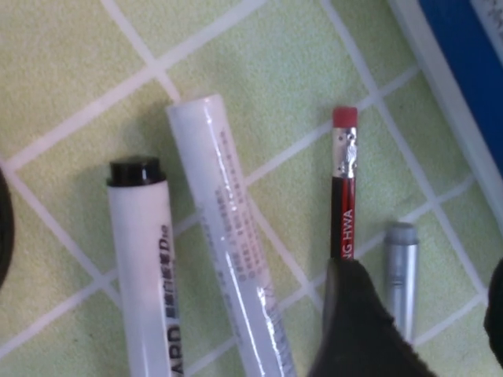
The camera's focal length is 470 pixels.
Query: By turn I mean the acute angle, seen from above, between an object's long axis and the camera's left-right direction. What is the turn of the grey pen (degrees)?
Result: 86
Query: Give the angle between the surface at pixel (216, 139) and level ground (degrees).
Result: 10
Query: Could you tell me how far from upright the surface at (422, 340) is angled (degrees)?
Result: 90
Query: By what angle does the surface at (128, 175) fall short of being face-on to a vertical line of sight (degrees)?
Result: 17
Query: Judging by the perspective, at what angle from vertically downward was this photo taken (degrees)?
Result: 16
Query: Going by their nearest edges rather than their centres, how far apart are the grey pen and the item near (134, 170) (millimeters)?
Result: 70
